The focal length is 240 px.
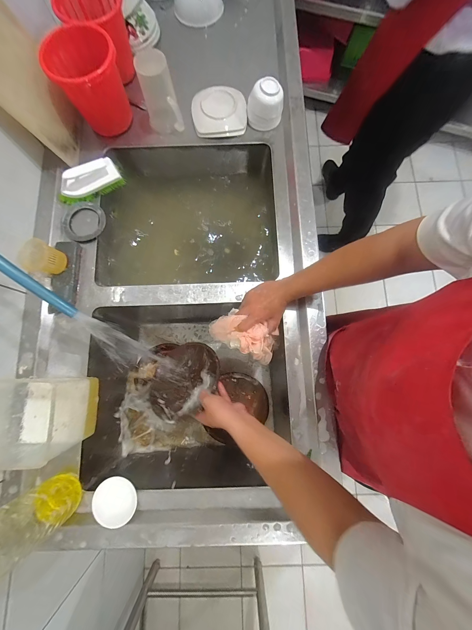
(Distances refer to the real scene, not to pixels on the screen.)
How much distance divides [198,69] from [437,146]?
1.64 m

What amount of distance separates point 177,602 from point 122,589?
0.969 feet

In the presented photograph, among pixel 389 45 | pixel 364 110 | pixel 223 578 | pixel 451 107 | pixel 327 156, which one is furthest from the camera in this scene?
pixel 327 156

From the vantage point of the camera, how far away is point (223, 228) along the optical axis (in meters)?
0.71

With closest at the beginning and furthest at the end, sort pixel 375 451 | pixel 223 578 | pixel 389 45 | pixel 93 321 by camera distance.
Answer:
pixel 375 451, pixel 93 321, pixel 389 45, pixel 223 578

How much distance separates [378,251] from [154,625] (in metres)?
1.80

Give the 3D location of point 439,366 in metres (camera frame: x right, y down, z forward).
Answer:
(0.155, 0.040, 0.183)

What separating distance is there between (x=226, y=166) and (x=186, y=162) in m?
0.12

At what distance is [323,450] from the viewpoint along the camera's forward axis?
0.50 meters

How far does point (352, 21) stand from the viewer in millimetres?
1240

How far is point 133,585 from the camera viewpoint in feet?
3.40

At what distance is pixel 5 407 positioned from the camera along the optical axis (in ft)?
1.53

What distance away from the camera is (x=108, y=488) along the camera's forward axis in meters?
0.49

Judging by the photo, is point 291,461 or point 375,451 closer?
point 375,451

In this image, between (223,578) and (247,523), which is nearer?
(247,523)

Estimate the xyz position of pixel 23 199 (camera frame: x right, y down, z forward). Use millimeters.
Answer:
(-501, -271, 567)

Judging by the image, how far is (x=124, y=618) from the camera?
931mm

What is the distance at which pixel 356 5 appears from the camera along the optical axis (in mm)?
1201

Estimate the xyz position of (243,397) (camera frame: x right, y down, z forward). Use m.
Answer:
(0.022, 0.256, 0.748)

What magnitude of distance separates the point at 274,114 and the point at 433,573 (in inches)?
32.96

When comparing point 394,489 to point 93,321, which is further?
point 93,321

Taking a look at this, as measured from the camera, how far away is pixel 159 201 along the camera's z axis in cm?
72.0

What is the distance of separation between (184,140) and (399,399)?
76.5 centimetres
